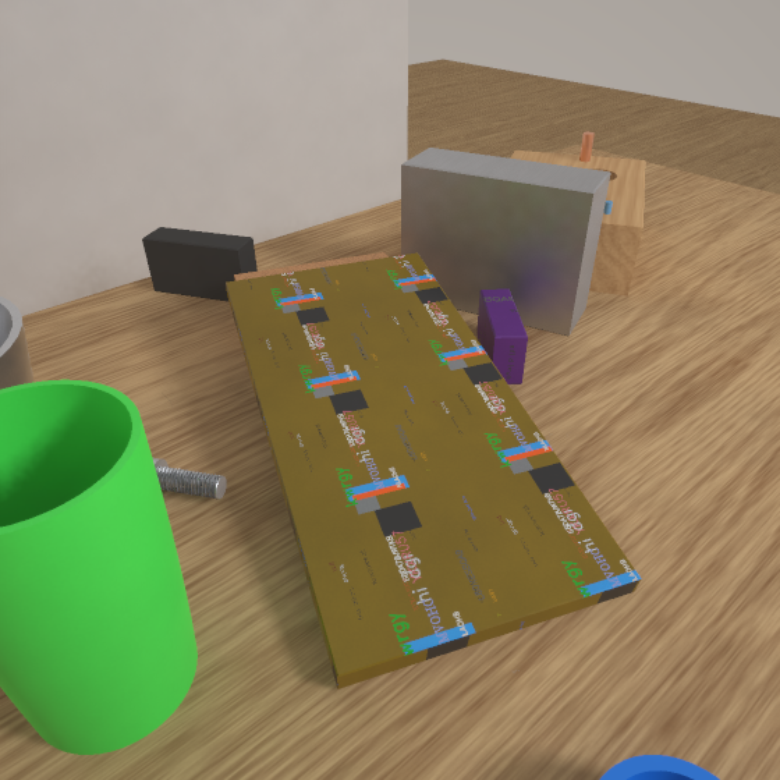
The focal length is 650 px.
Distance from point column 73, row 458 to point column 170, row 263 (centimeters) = 24.7
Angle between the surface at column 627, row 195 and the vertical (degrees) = 90
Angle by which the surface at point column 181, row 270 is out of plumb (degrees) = 0
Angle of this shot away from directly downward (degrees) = 54
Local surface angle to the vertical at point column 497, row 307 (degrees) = 90
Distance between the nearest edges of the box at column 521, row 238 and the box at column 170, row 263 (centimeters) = 9.3
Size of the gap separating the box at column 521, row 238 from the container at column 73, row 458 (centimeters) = 24.4
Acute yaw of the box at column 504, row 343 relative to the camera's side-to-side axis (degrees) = 88
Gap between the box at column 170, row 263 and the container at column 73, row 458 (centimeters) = 22.2
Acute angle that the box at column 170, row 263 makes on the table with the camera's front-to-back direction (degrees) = 73
